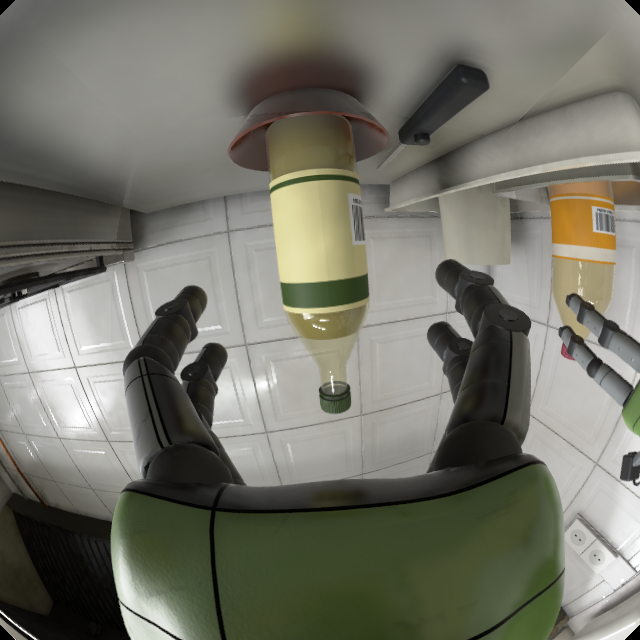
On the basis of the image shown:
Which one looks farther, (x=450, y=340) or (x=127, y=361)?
(x=450, y=340)

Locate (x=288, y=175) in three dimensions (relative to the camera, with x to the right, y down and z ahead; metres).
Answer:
(-0.023, -0.107, 0.176)

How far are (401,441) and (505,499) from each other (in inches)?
31.13

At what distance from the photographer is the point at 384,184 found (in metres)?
0.515

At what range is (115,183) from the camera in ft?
0.765

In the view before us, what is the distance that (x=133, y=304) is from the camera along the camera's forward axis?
1.578 feet

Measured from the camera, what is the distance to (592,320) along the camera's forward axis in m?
0.140

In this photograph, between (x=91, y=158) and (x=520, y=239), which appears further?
(x=520, y=239)

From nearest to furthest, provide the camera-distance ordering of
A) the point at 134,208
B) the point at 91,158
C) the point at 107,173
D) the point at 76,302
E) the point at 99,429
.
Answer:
the point at 91,158 < the point at 107,173 < the point at 134,208 < the point at 76,302 < the point at 99,429

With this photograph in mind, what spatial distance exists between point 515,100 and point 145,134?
1.040 feet

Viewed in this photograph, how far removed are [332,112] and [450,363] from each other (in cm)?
16.7

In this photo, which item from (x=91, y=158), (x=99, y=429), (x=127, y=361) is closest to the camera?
(x=127, y=361)

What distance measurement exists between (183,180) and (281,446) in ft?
2.056

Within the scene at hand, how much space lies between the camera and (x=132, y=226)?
441 mm

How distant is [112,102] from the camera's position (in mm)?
94

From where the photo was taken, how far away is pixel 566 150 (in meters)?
0.117

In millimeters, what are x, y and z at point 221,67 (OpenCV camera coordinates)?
(-60, -155, 103)

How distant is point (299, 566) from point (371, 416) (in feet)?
2.266

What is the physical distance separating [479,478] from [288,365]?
563mm

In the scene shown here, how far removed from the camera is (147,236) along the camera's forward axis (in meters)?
0.453

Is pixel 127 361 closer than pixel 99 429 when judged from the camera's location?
Yes

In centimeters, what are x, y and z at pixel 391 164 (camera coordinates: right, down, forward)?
(11.3, -24.6, 36.2)

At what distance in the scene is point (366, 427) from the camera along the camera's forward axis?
0.666 meters
